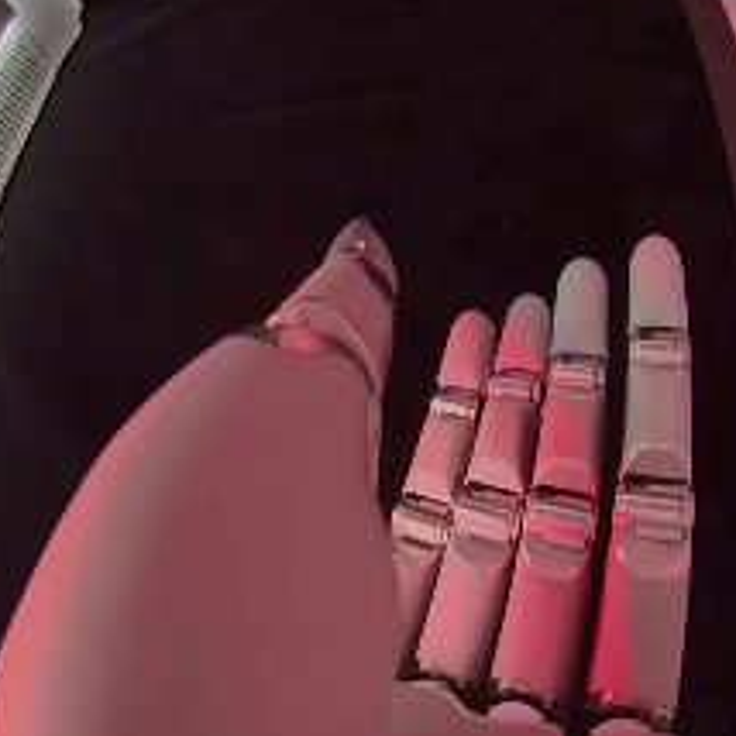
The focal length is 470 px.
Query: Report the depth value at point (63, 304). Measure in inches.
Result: 32.0 inches
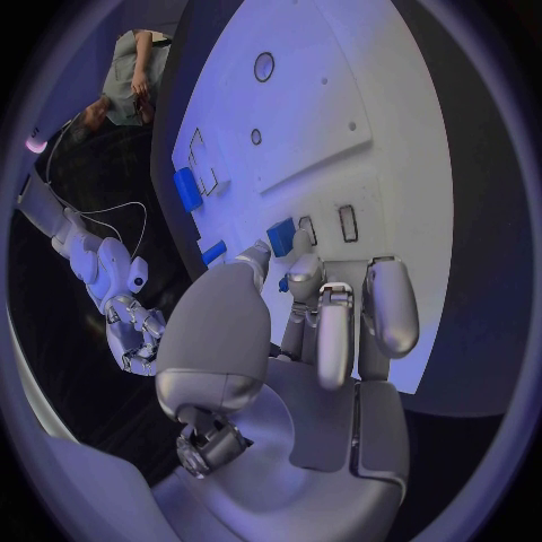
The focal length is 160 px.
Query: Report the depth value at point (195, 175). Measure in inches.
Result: 8.1 inches
